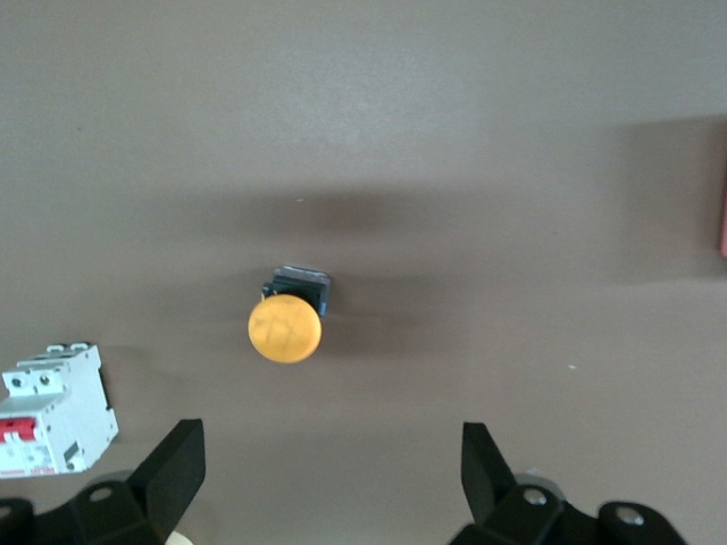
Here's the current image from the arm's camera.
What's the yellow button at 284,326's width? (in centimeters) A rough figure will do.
about 4 cm
